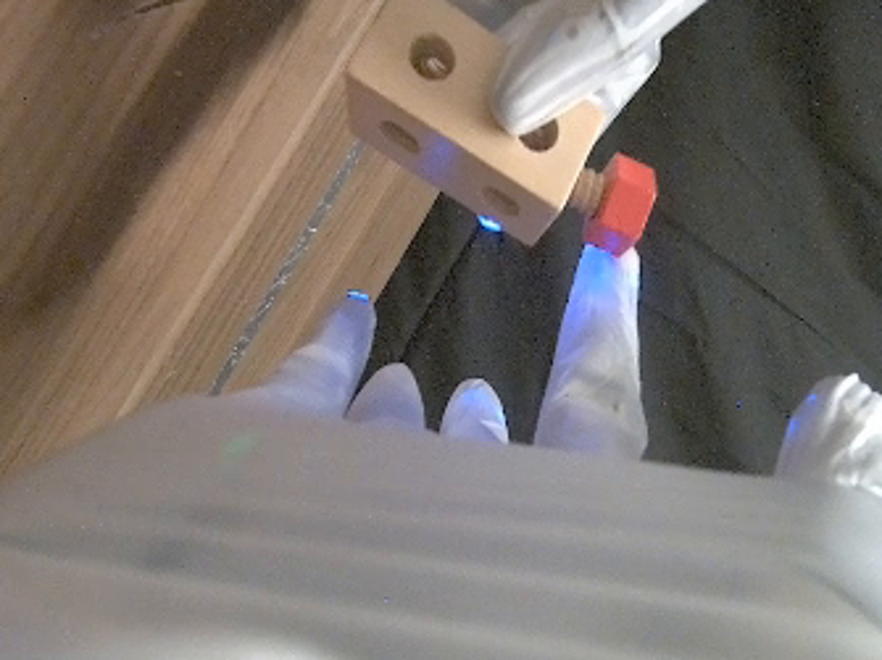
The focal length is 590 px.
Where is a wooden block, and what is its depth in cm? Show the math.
Pixel: (425, 61)
Opposite edges: (364, 43), (573, 185)
Size in pixels = √((573 - 364)² + (185 - 43)²) = 253 px
Real size ≈ 5.7 cm
Distance from the camera = focal length · real size / size in pixels = 590 · 5.7 / 253 = 13.3 cm
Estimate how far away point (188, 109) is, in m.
0.21
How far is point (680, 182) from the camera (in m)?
0.66
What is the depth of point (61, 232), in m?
0.19
